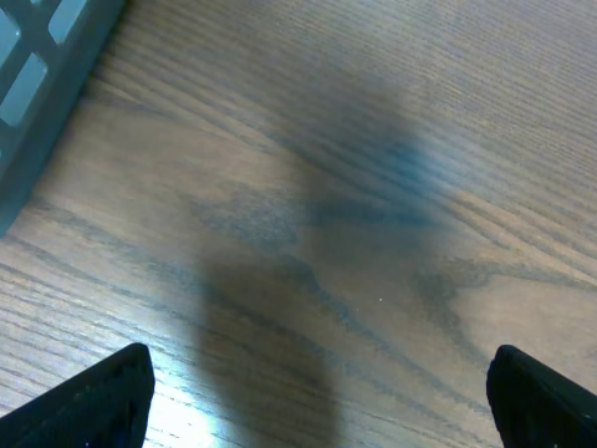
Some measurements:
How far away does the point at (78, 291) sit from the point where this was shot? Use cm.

17.9 cm.

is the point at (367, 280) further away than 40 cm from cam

No.

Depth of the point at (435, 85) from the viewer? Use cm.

22.1 cm.

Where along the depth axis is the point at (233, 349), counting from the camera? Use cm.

18.1 cm.

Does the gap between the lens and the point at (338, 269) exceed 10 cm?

Yes.

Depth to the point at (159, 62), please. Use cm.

20.5 cm.

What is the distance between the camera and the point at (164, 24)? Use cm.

21.0 cm.

